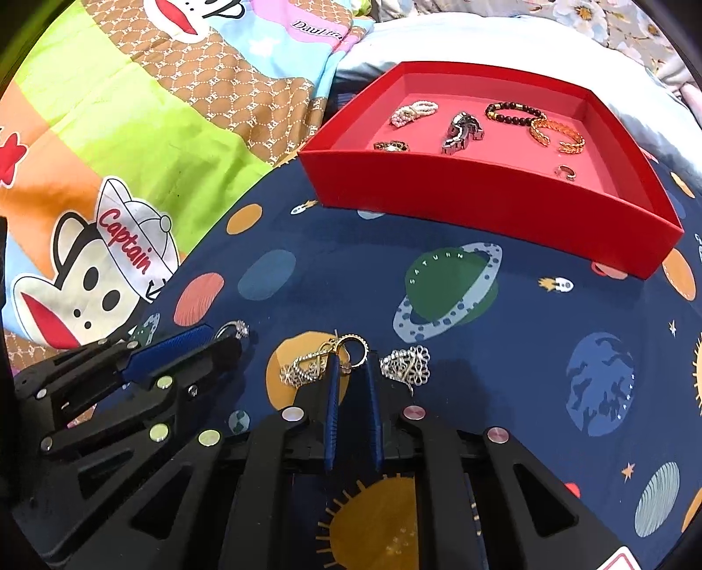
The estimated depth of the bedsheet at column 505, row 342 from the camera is 112 millimetres.
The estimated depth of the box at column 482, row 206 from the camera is 128 millimetres.
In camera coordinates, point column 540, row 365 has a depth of 101 millimetres.
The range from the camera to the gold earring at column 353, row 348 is 131 millimetres.
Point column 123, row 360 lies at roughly 95 millimetres from the camera.
